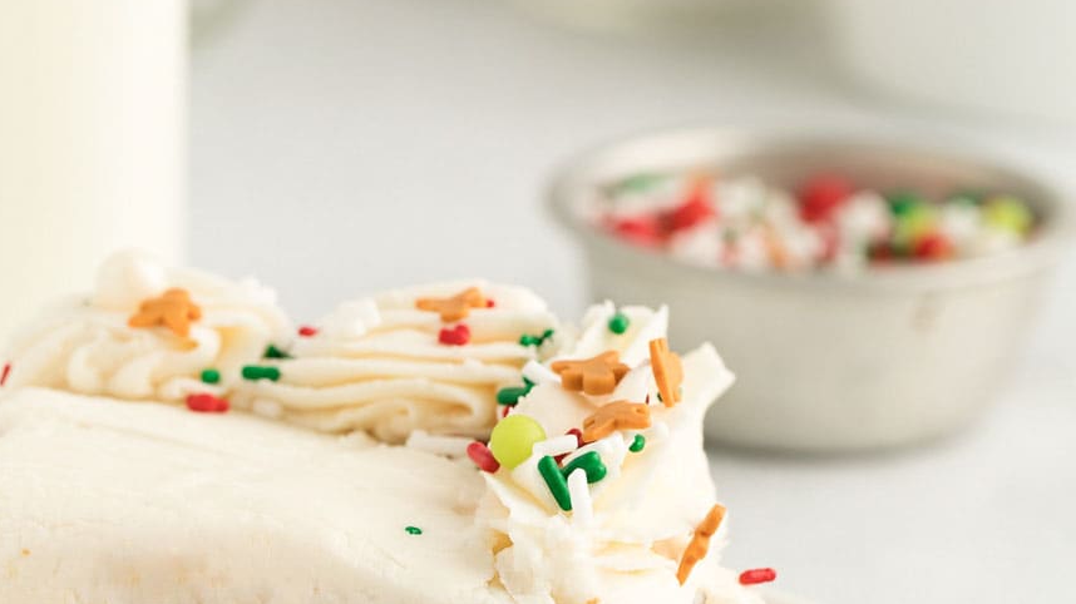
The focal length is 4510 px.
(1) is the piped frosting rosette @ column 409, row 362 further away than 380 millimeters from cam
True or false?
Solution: True.
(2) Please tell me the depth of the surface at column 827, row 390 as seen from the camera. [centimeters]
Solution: 66.2
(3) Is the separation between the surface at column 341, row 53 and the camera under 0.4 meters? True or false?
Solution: False.
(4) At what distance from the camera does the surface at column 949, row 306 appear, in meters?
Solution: 0.656
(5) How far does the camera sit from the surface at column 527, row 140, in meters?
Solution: 0.837
